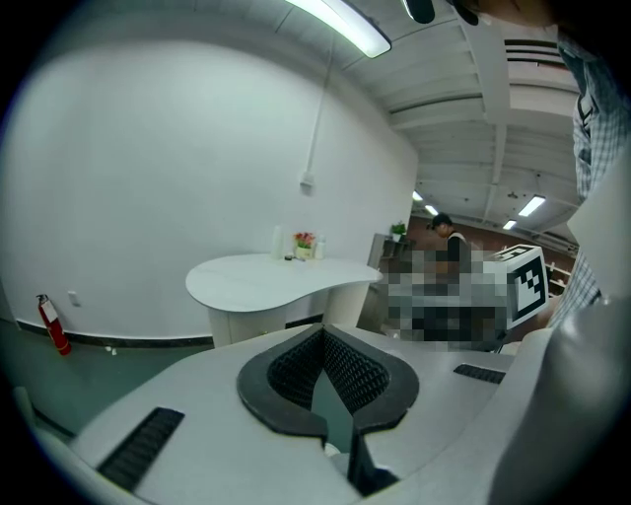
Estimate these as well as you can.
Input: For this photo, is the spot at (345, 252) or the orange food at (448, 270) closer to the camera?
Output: This photo doesn't show any orange food.
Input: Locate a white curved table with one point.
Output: (265, 276)
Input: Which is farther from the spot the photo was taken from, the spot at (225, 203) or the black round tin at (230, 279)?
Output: This photo doesn't show any black round tin.
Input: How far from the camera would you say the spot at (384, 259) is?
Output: I'd say 1.7 metres.
